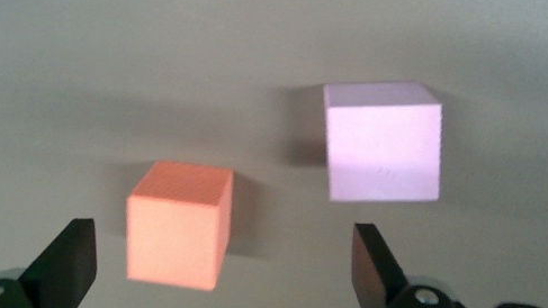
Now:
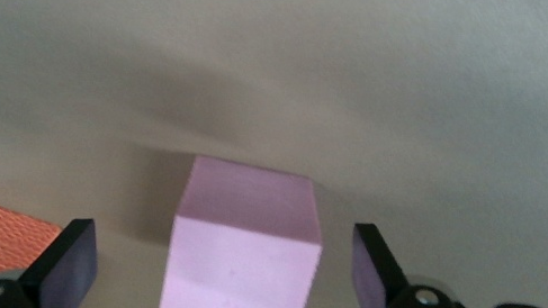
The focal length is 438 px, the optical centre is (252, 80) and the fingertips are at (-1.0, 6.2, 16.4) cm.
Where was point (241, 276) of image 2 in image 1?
[385, 144]
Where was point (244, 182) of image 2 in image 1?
[367, 90]
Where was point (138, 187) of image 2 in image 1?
[285, 122]
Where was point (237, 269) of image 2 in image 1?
[381, 139]
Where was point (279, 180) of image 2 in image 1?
[393, 84]
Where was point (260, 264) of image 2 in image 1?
[397, 130]
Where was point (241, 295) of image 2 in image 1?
[389, 161]
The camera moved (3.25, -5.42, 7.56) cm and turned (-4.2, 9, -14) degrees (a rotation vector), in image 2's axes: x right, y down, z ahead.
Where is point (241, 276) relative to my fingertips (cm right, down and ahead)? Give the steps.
Same point in image 1: (385, 144)
Lens distortion: small
With the camera's turn undone = (385, 144) rotated by (4.2, -9, 14) degrees = (298, 131)
Disparity in y = 131 − 276 = -145 px
Pixels from centre = 131 − 80 = 51 px
Depth = (focal length × move down − pixels from centre × move ahead) / disparity = (438 × (-5.42) − 51 × 7.56) / (-145) = (-2373.96 − 385.56) / (-145) = -2759.52 / (-145) = 19.0 cm
Right of the camera = (x − centre x) × depth / focal length = (241 − 252) × 19.0 / 438 = -0.5 cm
Down from the camera = (y − centre y) × depth / focal length = (276 − 80) × 19.0 / 438 = 8.5 cm
From the fingertips = (right, down, depth) − fingertips = (-0.5, 8.5, 19.0) − (-1.0, 6.2, 16.4) = (0.5, 2.3, 2.6) cm
Between the fingers? no
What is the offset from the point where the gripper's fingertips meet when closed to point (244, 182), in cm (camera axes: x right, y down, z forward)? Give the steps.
Same point in image 1: (367, 90)
Lens distortion: small
With the camera's turn undone = (367, 90) rotated by (4.2, -9, 14) degrees = (295, 77)
Disparity in y = 77 − 182 = -105 px
Pixels from centre = 77 − 80 = -3 px
Depth = (focal length × move down − pixels from centre × move ahead) / disparity = (438 × (-5.42) − (-3) × 7.56) / (-105) = (-2373.96 − (-22.68)) / (-105) = -2351.28 / (-105) = 22.4 cm
Right of the camera = (x − centre x) × depth / focal length = (244 − 252) × 22.4 / 438 = -0.4 cm
Down from the camera = (y − centre y) × depth / focal length = (182 − 80) × 22.4 / 438 = 5.2 cm
From the fingertips = (right, down, depth) − fingertips = (-0.4, 5.2, 22.4) − (-1.0, 6.2, 16.4) = (0.6, -1.0, 6.0) cm
Between the fingers? no
